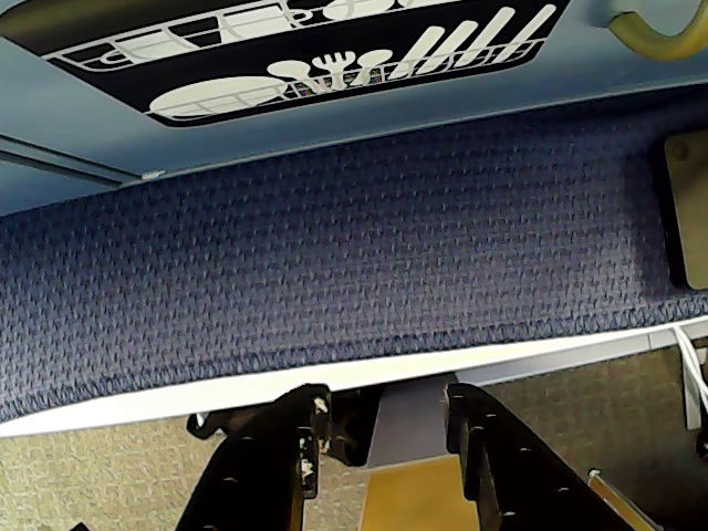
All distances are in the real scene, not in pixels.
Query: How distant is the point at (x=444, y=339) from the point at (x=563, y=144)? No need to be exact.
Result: 74 mm.
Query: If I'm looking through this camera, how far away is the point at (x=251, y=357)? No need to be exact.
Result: 243 mm.
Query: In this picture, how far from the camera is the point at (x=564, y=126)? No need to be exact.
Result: 230 mm.
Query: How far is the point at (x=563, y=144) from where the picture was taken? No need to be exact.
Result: 230 mm.
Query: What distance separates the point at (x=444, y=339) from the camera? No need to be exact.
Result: 240 mm.
